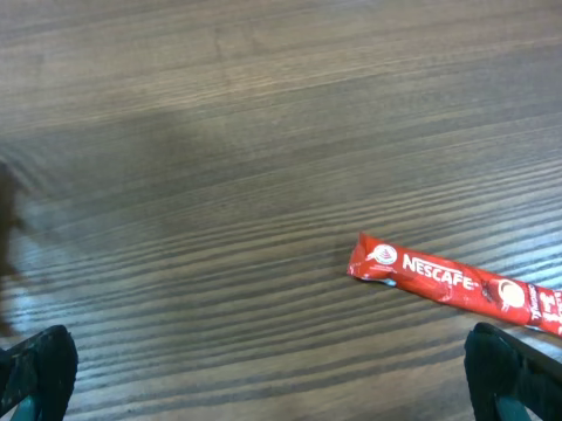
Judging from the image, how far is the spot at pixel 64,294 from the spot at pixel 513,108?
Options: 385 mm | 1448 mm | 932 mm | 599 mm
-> 385 mm
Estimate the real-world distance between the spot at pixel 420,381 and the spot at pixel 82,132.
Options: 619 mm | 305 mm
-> 305 mm
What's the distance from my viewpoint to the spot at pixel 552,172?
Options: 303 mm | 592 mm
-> 303 mm
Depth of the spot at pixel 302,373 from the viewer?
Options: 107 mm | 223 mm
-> 223 mm
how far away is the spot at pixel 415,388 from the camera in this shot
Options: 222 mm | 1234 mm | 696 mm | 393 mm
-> 222 mm
